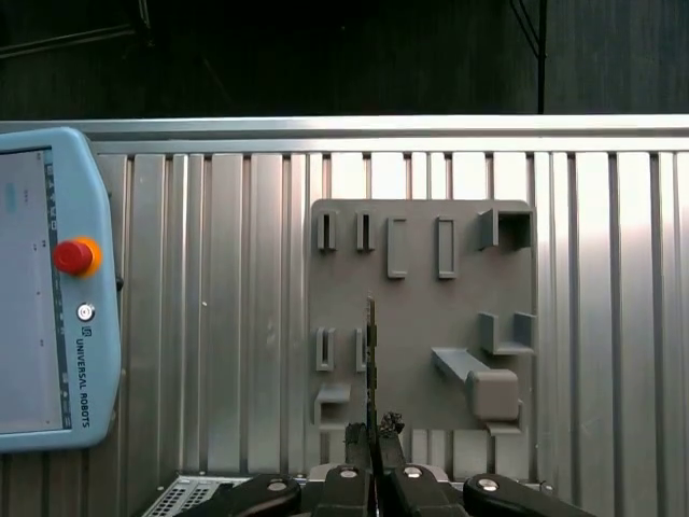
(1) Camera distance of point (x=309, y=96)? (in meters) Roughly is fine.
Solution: 1.27 meters
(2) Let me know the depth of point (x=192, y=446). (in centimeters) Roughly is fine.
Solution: 41 centimeters
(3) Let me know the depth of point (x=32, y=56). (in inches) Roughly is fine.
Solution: 43 inches
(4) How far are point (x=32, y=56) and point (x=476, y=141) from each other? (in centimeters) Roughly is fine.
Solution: 124 centimeters
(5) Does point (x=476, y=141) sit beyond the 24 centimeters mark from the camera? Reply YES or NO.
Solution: YES
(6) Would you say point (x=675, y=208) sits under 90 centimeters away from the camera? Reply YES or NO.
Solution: YES
